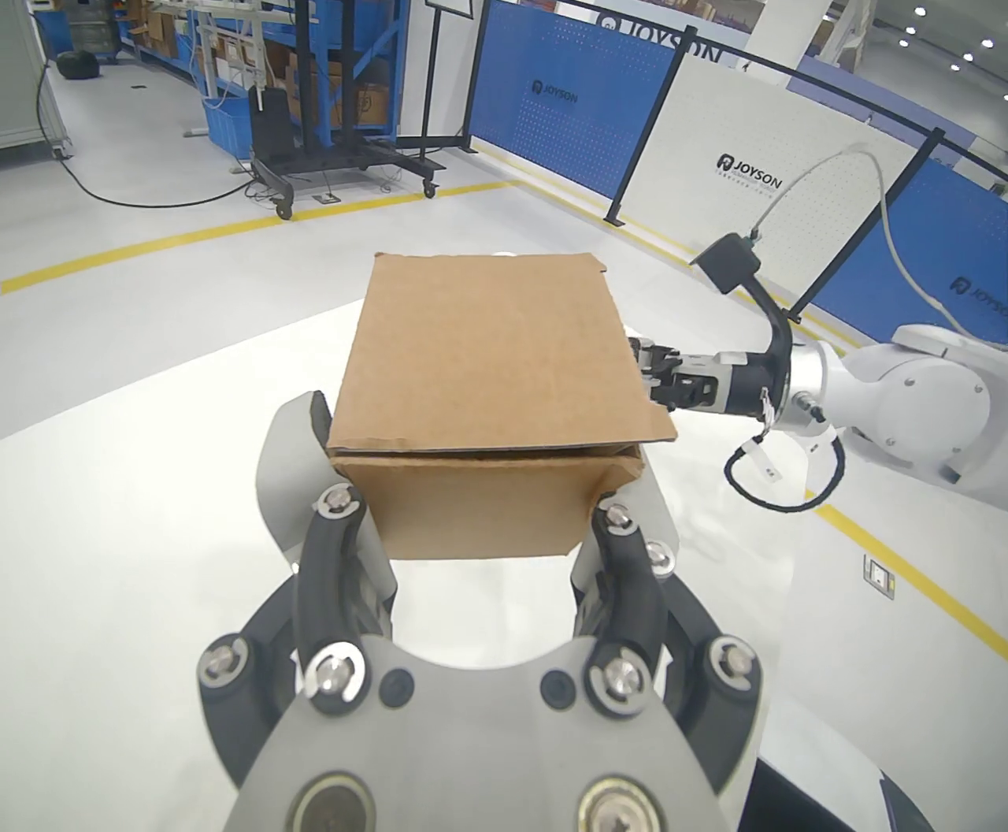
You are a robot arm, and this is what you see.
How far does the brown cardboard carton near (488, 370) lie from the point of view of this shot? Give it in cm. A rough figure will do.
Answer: around 10 cm
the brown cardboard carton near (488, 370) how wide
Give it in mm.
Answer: around 84 mm
